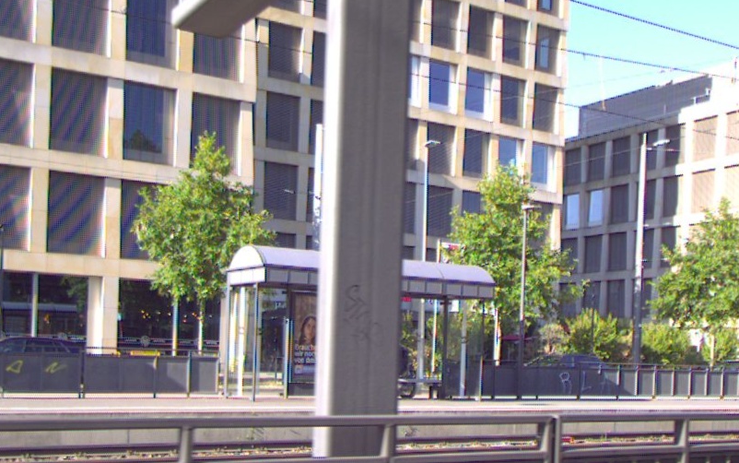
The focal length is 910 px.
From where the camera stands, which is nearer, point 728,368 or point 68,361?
point 68,361

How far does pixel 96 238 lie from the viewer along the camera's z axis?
3546 cm

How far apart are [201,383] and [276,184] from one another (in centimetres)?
3395

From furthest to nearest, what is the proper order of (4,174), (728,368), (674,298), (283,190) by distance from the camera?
1. (283,190)
2. (674,298)
3. (4,174)
4. (728,368)

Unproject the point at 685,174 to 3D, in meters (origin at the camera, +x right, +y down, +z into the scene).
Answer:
(23.58, -3.88, 69.72)

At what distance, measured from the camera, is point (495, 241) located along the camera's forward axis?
35991 mm

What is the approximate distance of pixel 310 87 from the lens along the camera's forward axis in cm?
313

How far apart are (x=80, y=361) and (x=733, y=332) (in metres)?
51.2

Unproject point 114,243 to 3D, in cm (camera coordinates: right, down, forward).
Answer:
(-1003, 45, 3573)

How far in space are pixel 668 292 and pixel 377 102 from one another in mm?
43937

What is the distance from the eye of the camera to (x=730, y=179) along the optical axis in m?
66.5

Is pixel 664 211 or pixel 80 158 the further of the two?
pixel 664 211

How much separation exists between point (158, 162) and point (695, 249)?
25259 millimetres

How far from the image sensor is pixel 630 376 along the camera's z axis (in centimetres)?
2482

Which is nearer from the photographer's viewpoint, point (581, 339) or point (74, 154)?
point (74, 154)

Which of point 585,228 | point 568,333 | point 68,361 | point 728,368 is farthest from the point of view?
point 585,228

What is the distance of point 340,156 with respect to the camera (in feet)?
10.2

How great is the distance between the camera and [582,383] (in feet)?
78.5

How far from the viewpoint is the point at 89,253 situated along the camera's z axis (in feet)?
115

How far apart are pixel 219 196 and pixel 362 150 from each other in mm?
28085

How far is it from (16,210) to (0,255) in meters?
1.81

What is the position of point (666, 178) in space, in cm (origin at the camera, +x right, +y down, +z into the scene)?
(2274, -371, 7135)

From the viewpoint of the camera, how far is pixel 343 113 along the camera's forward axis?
123 inches
